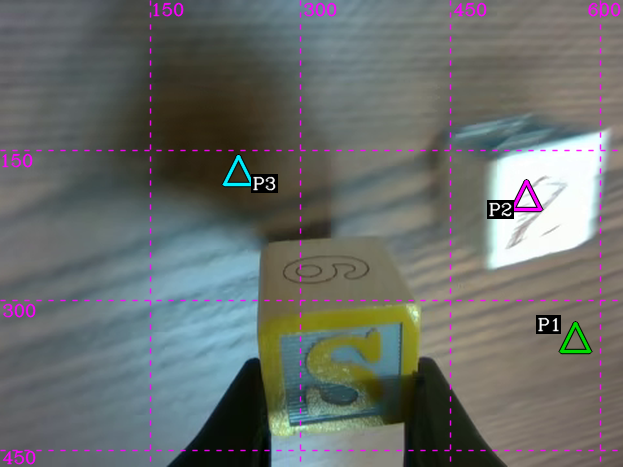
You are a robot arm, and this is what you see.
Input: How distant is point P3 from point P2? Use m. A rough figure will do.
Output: around 0.08 meters
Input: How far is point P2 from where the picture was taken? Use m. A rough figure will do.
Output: around 0.10 meters
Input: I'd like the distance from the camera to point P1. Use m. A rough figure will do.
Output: around 0.17 meters
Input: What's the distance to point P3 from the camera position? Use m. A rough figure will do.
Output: around 0.12 meters
